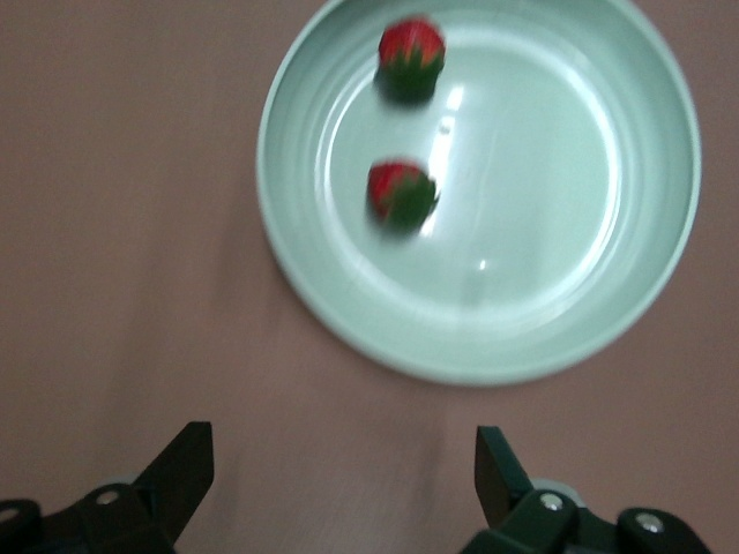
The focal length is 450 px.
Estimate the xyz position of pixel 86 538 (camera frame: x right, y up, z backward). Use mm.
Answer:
(-59, -53, -91)

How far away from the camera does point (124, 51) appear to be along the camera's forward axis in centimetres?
23.1

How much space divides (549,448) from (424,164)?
0.15m

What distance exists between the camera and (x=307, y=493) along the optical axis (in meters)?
0.22

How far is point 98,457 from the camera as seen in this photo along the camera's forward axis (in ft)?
0.72

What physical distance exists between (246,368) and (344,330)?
0.194 ft

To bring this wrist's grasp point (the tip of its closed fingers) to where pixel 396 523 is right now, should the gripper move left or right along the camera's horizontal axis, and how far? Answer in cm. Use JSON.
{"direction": "right", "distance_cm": 2.2}

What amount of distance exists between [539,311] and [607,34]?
13.4 cm

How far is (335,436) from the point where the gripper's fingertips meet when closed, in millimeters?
55

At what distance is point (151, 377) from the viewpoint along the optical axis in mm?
220

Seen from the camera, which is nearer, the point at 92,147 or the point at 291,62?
the point at 291,62

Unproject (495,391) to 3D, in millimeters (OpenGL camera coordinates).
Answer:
(60, -54, -217)

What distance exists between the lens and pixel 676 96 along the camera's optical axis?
20.0 centimetres

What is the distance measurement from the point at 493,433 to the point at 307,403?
4.10 inches

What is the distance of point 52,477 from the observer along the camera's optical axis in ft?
0.71

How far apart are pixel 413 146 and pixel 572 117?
80 millimetres

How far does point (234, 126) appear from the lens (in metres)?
0.23

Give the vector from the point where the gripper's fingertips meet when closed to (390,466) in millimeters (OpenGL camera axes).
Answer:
(19, -27, -52)

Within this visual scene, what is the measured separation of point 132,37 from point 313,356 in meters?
0.19

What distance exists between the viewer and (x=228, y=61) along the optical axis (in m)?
0.23

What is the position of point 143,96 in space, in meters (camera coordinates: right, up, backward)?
(-0.119, 0.096, -0.229)

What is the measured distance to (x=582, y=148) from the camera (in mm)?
219

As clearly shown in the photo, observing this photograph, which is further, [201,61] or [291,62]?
[201,61]

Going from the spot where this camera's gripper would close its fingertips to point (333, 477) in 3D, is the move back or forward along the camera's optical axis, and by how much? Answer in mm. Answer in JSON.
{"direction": "forward", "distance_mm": 52}
